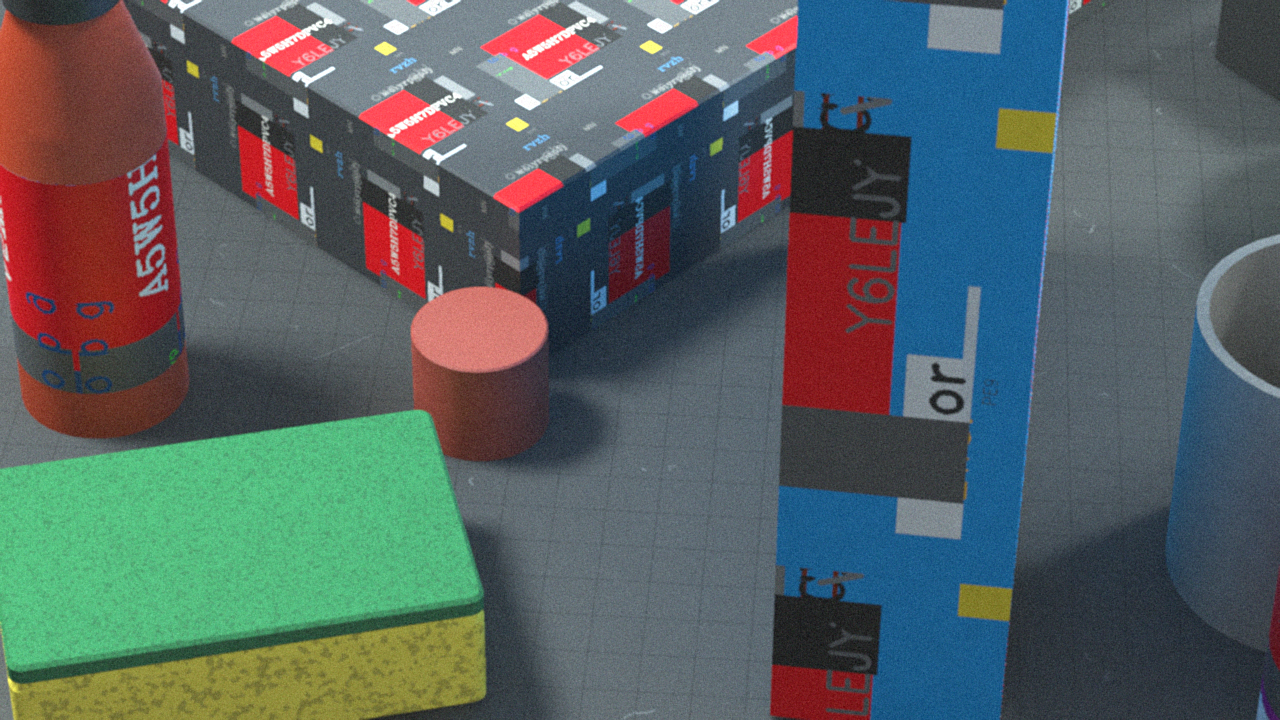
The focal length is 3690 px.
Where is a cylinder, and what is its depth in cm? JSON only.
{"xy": [482, 372], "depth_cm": 93.3}
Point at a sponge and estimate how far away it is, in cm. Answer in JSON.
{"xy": [242, 579], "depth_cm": 86.5}
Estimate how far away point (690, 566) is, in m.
0.921
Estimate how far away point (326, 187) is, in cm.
100.4
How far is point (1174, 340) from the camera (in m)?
0.993
